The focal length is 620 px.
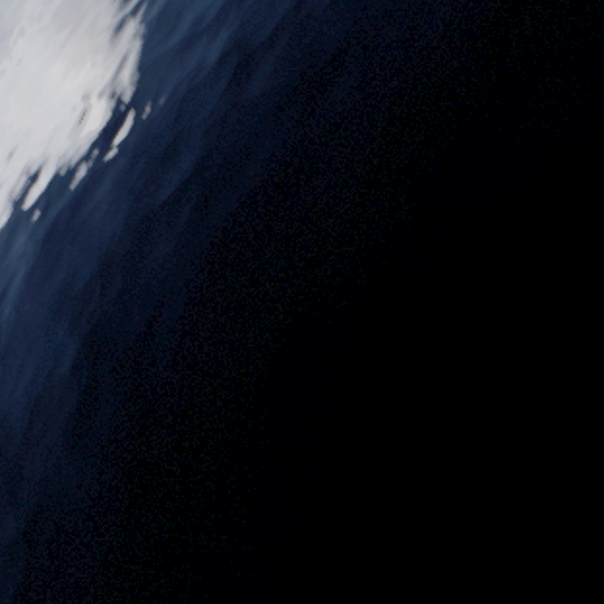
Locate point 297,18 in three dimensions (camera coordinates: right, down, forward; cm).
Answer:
(-46, -1525, 3338)

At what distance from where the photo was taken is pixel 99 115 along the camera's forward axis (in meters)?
46.1

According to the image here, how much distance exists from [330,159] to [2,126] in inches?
2048

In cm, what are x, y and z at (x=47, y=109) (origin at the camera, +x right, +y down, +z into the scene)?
(-2429, -1835, 5578)

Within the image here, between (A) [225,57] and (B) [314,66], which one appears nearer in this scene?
(B) [314,66]

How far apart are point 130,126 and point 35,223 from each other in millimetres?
10982

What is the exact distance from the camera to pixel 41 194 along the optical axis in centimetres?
4676

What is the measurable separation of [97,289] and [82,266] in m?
3.48

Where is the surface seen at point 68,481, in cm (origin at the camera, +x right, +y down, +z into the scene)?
(-1100, 835, 2778)

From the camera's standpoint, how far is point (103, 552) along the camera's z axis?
79.4 feet

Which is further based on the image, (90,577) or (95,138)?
(95,138)

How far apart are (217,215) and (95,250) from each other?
10814mm

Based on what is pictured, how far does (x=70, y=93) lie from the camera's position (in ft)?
174

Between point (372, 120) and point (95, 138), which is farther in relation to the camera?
point (95, 138)

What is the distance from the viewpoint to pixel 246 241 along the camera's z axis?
2747 centimetres

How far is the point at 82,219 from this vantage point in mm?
39722

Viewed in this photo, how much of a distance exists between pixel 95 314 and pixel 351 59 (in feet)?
60.5

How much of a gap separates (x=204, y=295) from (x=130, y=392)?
5.68 m

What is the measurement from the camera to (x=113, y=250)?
35.0 metres

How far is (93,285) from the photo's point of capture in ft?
114

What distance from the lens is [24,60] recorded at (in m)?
70.7

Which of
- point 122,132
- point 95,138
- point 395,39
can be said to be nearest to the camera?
point 395,39

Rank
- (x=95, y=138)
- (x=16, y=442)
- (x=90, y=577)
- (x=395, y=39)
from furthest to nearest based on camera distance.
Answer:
(x=95, y=138)
(x=16, y=442)
(x=395, y=39)
(x=90, y=577)
